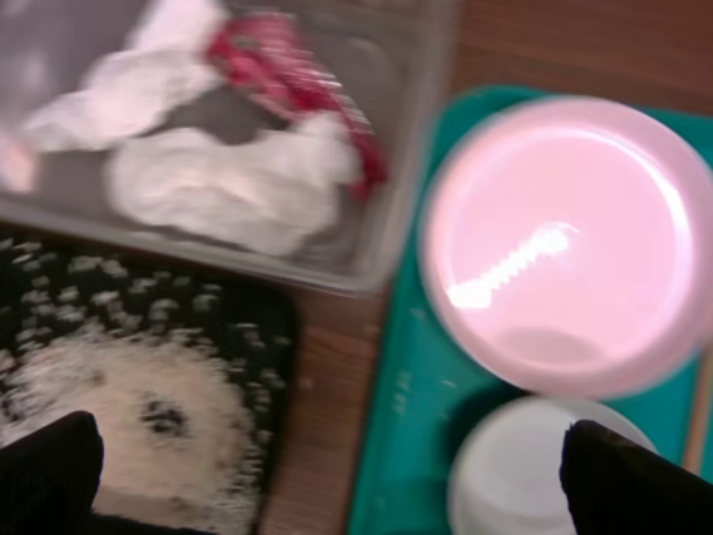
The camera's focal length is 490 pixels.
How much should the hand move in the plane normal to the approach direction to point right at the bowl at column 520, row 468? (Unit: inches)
To line the gripper up with the bowl at column 520, row 468 in its own frame, it should move 4.8 in to the right and 7.2 in down.

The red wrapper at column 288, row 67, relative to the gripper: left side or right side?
Left, judging by the image.

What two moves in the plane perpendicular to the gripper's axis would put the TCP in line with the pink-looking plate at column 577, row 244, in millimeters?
It's 158 mm to the right and 52 mm down in the gripper's frame.

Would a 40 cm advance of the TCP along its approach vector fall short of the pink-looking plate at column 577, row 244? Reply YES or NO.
NO

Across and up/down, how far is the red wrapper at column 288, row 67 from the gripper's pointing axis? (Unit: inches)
The in-plane displacement from the gripper axis to the red wrapper at column 288, row 67 amounts to 1.1 in to the left and 2.1 in up.

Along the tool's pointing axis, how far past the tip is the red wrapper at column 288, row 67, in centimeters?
24.8 cm forward.

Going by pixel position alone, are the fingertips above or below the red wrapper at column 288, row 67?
The fingertips appear below the red wrapper at column 288, row 67 in the shot.

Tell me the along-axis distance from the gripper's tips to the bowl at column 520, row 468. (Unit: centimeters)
15.3 cm from the fingertips.

